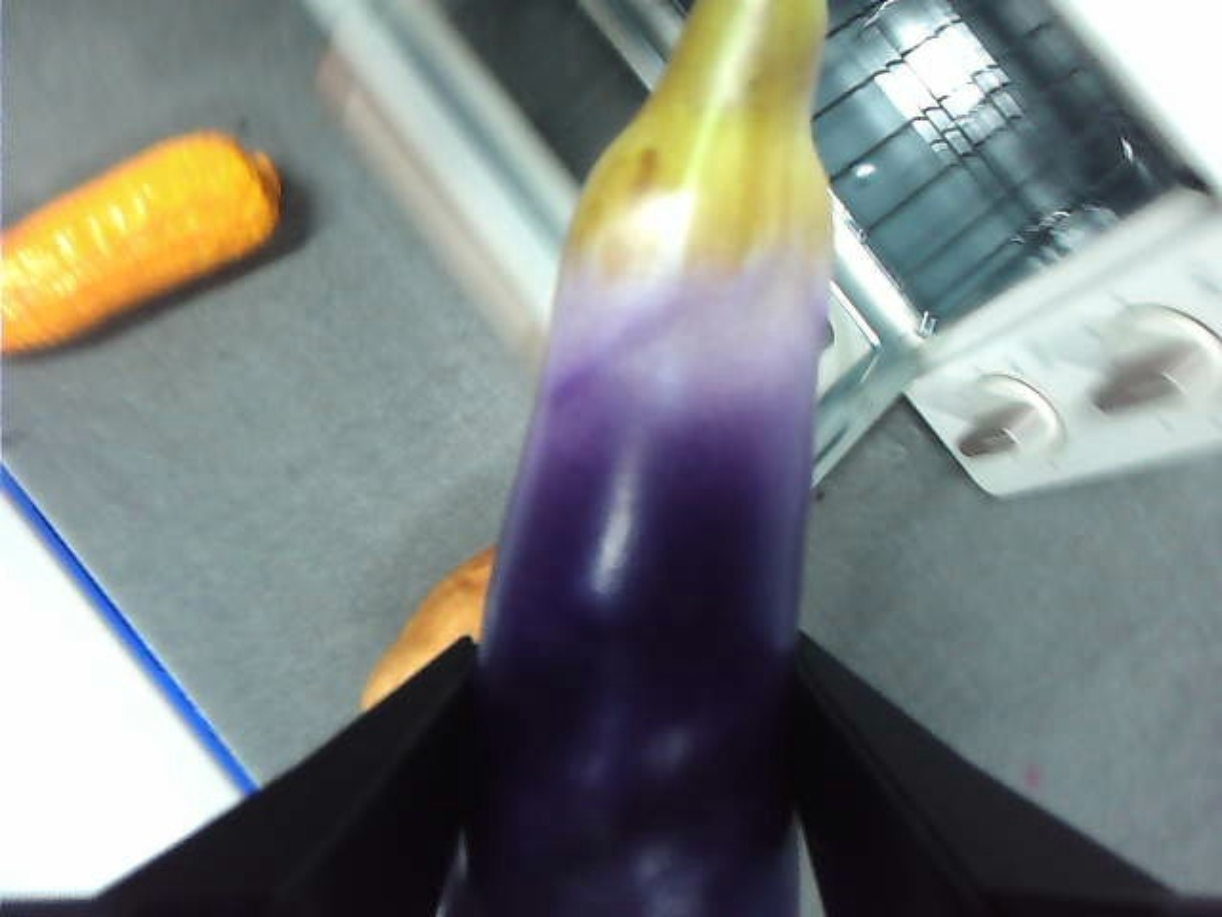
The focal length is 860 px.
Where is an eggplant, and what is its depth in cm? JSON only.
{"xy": [659, 478], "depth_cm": 9.0}
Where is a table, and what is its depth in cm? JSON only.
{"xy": [287, 438], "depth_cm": 35.0}
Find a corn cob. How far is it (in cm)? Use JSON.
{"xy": [134, 228], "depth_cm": 31.8}
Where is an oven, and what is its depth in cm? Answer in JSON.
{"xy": [1070, 384], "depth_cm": 30.4}
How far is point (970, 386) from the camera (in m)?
0.346
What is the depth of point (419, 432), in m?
0.362
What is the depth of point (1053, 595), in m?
0.416
